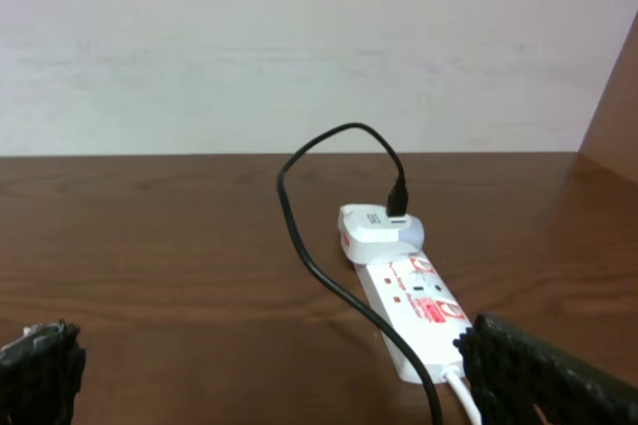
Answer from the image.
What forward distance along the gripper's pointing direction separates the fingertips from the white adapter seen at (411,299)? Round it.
18cm
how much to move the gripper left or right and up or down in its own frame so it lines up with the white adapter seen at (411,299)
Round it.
Right: 11cm; down: 11cm
